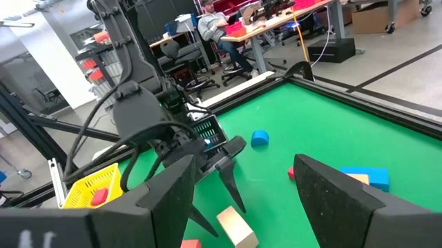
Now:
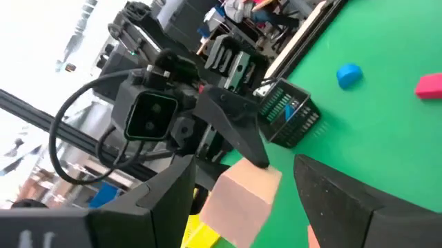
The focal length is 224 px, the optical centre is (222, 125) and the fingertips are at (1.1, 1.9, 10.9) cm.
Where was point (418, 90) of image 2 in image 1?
[290, 170]
